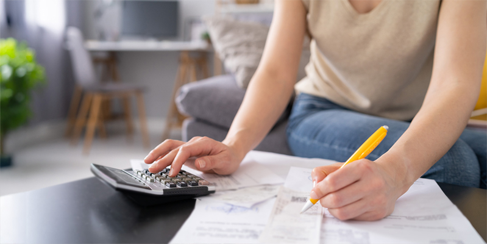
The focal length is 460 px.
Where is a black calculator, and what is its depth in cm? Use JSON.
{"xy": [153, 184], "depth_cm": 52.5}
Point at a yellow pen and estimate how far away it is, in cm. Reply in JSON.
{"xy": [358, 155], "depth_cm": 52.6}
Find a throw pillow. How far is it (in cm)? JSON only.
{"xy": [243, 46], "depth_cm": 152.0}
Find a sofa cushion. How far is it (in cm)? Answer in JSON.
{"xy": [214, 100], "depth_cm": 127.4}
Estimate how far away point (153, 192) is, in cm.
50.1
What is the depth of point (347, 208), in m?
0.477
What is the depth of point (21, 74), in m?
2.050
